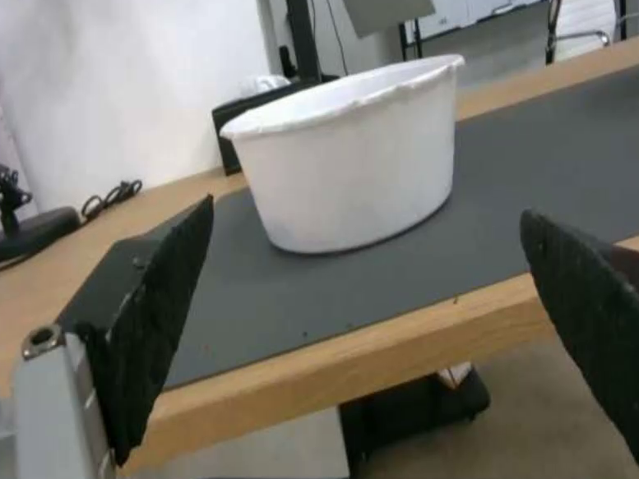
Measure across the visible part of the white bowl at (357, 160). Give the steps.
Actual size: about 17.7 cm
Edges: (252, 193), (454, 130)
Size in pixels = sqrt((454 - 252)^2 + (193 - 130)^2) = 212 px
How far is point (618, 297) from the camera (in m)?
0.084
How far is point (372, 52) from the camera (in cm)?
302.7
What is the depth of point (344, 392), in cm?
23.3
